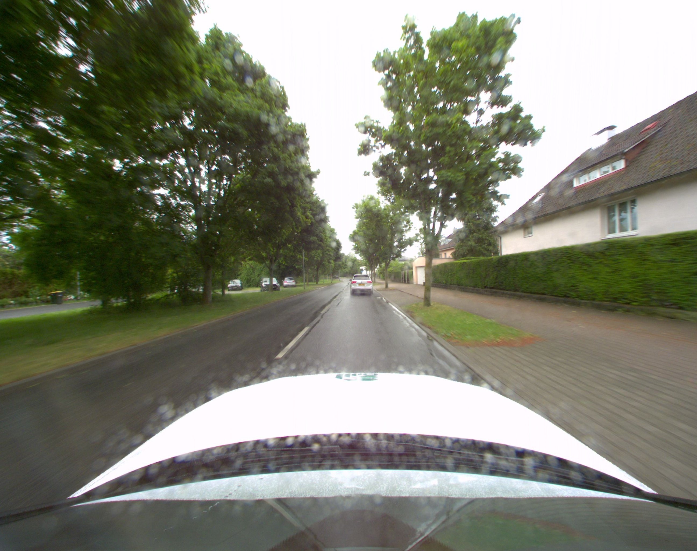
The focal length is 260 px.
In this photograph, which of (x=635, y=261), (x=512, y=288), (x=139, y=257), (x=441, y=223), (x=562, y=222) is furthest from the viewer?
(x=562, y=222)

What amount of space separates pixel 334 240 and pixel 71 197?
42.6 metres

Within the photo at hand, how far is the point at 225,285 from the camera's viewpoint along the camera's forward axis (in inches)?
700

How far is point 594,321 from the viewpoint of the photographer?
6.38m

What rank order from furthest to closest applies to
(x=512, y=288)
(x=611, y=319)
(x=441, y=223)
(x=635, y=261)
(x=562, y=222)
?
(x=562, y=222) → (x=512, y=288) → (x=441, y=223) → (x=635, y=261) → (x=611, y=319)

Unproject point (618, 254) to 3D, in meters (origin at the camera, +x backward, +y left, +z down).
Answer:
(-7.35, -7.47, -0.54)

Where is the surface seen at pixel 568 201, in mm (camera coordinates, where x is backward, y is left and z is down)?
(-15897, -13125, -4355)

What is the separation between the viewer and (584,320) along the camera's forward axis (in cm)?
662

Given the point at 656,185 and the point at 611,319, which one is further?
the point at 656,185

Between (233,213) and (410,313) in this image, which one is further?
(233,213)

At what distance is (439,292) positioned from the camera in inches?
710

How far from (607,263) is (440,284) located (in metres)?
15.4

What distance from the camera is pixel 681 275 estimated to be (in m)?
5.93

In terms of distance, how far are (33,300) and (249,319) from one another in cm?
2527

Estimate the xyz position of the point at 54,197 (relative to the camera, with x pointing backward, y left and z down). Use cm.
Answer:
(-708, 813, -204)

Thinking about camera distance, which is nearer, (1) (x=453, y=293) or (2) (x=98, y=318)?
(2) (x=98, y=318)

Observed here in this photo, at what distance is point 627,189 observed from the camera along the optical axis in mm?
11883

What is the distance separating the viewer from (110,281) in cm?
1433

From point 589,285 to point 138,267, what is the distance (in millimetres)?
18879

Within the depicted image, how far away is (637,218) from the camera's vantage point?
39.6ft

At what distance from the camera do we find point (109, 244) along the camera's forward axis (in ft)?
38.1

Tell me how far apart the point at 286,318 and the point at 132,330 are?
442cm

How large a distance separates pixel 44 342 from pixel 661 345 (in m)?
12.9
